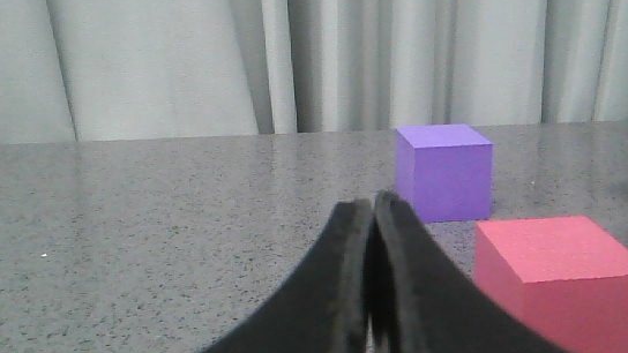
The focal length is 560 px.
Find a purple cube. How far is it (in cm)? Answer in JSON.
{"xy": [442, 160], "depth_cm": 41.5}
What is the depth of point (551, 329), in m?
0.237
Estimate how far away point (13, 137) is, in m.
0.631
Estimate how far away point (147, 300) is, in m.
0.326
